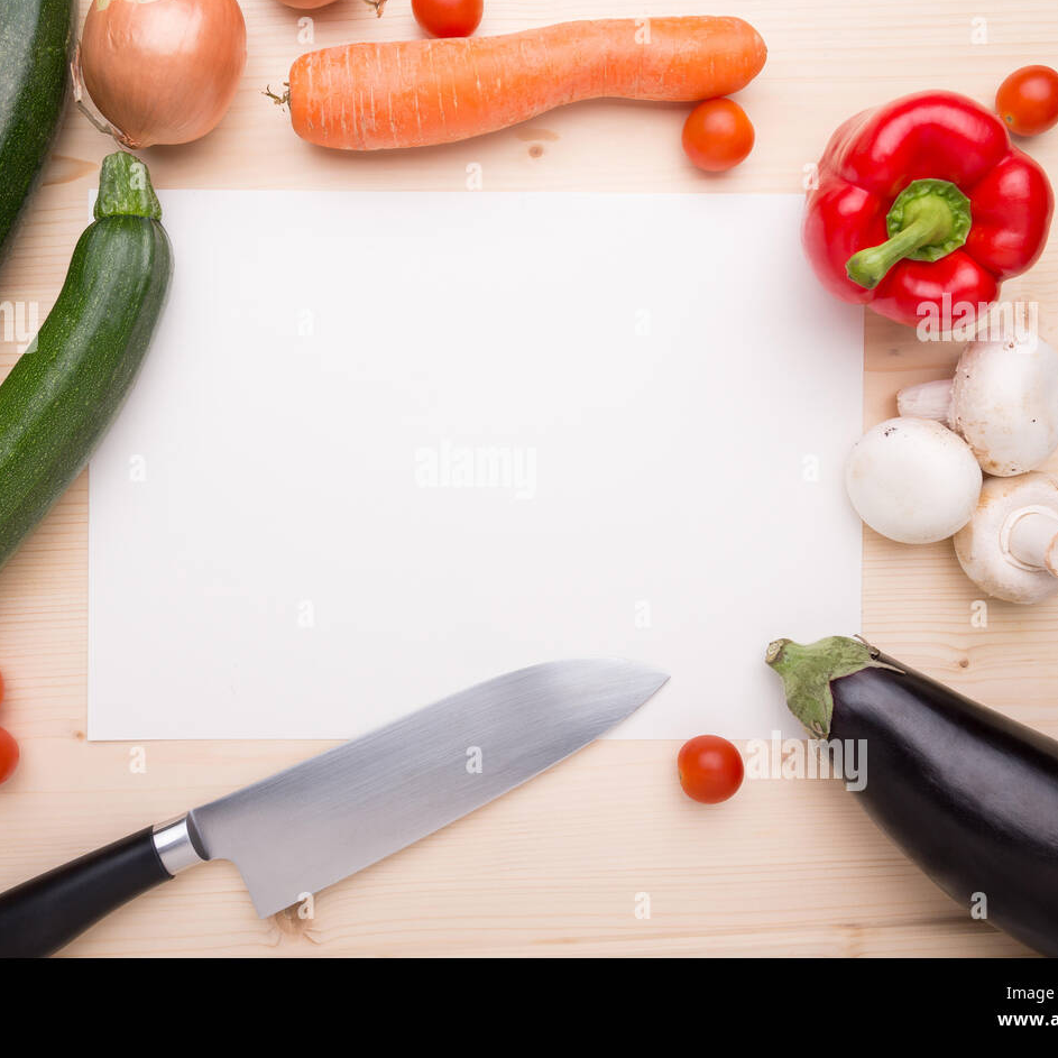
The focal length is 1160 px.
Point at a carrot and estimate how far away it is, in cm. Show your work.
Location: (511, 77)
Endpoints: (292, 104), (761, 47)
Apparent size = sqrt((761 - 292)^2 + (104 - 47)^2) = 472 px
Physical size ≈ 17.8 cm
Depth = focal length * physical size / apparent size = 1160 * 17.8 / 472 = 43.7 cm
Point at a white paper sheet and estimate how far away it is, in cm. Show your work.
Location: (474, 460)
Endpoints: (94, 518), (858, 402)
Apparent size = sqrt((858 - 94)^2 + (518 - 402)^2) = 773 px
Physical size ≈ 30.7 cm
Depth = focal length * physical size / apparent size = 1160 * 30.7 / 773 = 46.1 cm
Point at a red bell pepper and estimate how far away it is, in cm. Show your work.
Location: (923, 208)
Endpoints: (805, 239), (1046, 178)
Apparent size = sqrt((1046 - 805)^2 + (239 - 178)^2) = 249 px
Physical size ≈ 8.9 cm
Depth = focal length * physical size / apparent size = 1160 * 8.9 / 249 = 41.5 cm
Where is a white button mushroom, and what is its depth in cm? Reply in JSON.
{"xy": [1000, 402], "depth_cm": 42.8}
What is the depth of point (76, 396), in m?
0.42
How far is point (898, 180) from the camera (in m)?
0.41
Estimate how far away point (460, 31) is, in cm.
44.6
